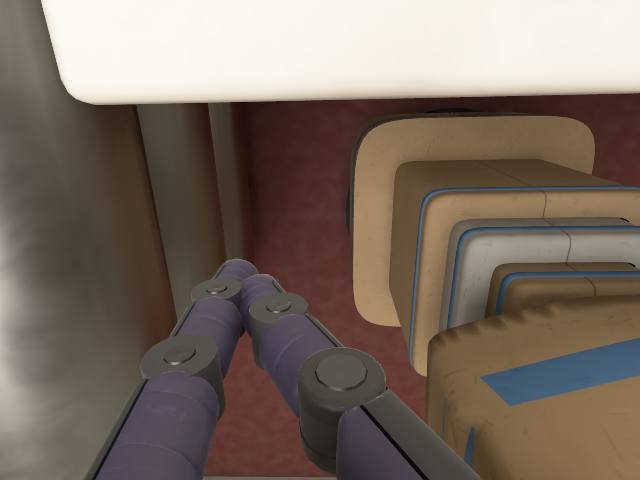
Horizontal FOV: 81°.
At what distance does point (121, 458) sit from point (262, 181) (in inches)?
38.55

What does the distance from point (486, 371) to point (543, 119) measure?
652 millimetres

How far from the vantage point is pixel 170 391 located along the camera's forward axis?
0.254 feet

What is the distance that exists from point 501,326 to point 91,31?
40.2cm

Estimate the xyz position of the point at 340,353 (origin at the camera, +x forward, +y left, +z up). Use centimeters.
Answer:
(8.6, -0.5, -2.6)

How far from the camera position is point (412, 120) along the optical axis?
75.9cm

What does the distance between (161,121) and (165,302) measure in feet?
0.778

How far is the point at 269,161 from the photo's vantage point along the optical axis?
0.993 m

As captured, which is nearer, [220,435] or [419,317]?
[419,317]

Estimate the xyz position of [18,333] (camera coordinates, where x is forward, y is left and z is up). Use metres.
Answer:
(0.300, 0.243, -0.075)

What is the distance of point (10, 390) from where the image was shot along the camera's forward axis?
314 millimetres

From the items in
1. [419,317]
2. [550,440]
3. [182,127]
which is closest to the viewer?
[550,440]

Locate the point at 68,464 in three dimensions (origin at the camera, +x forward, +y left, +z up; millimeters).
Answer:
(355, 240, -215)

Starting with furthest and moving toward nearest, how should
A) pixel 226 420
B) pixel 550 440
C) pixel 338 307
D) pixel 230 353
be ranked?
pixel 226 420 → pixel 338 307 → pixel 550 440 → pixel 230 353

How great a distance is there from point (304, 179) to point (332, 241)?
0.197 m

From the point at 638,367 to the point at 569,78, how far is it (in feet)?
0.690

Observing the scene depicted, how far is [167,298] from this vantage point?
1.504 ft

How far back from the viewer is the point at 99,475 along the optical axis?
6.1 cm

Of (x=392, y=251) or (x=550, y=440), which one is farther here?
(x=392, y=251)

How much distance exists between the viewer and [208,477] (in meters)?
1.448

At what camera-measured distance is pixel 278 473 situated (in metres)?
1.437

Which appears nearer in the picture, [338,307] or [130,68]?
[130,68]

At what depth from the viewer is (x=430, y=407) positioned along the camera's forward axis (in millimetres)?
349
